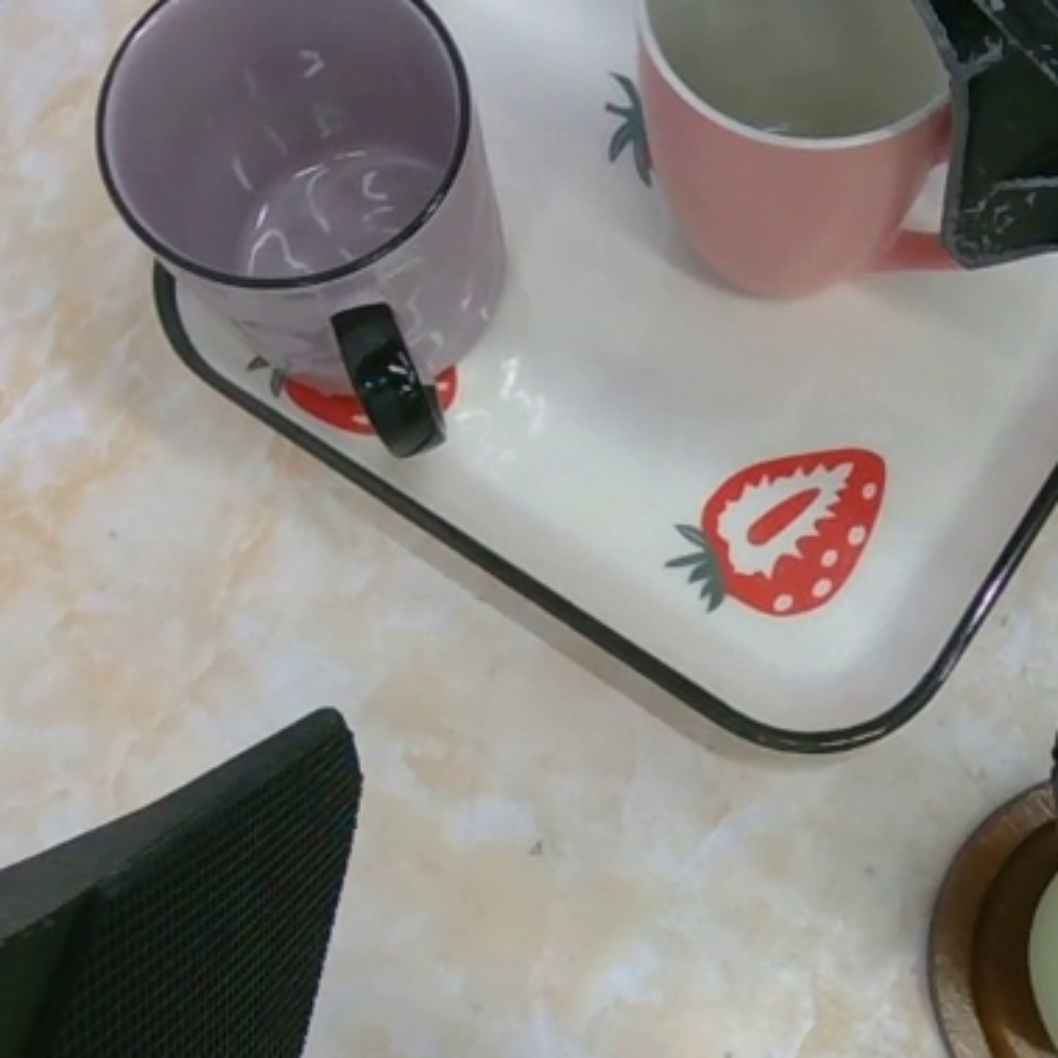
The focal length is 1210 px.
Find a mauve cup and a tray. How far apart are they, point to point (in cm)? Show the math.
Mauve cup: at (297, 154), depth ≈ 35.5 cm
Tray: at (618, 420), depth ≈ 36.2 cm
Gap in the image plane ≈ 12.2 cm
Depth gap = 36.2 - 35.5 = 0.7 cm
Straight-line distance = sqrt(gap in the image plane^2 + depth gap^2) = sqrt(12.2^2 + 0.7^2) = 12.2 cm
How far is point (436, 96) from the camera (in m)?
0.314
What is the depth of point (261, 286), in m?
0.274
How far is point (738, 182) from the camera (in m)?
0.286
